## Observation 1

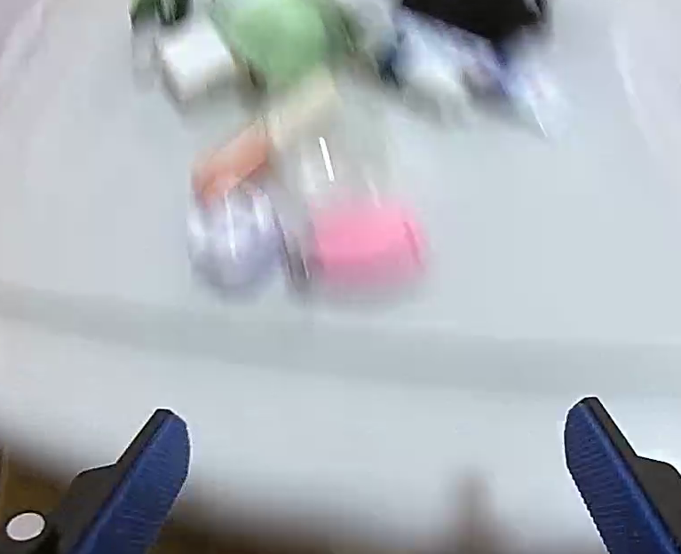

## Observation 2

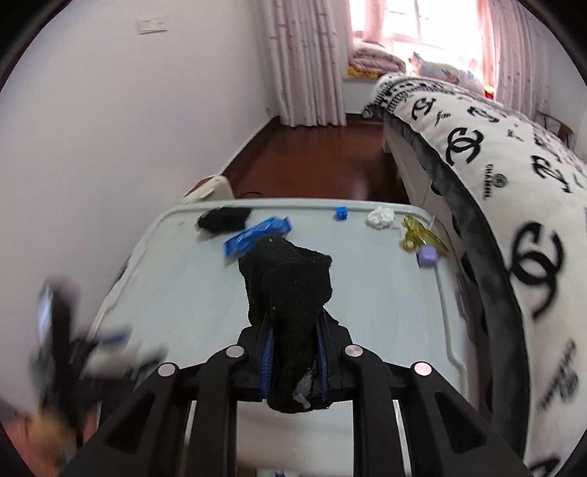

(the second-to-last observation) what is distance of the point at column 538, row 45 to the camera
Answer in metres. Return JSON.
{"estimate_m": 0.247}
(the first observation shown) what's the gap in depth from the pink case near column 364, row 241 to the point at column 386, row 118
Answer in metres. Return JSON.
{"estimate_m": 0.037}
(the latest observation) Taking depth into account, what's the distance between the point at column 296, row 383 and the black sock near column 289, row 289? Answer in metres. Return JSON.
{"estimate_m": 0.044}
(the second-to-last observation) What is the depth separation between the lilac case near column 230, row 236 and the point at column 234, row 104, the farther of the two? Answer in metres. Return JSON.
{"estimate_m": 0.037}
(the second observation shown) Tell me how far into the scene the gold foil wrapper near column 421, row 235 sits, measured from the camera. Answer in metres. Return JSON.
{"estimate_m": 0.318}
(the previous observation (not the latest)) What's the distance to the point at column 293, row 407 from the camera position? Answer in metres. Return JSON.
{"estimate_m": 0.191}
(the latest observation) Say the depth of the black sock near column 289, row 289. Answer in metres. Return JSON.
{"estimate_m": 0.101}
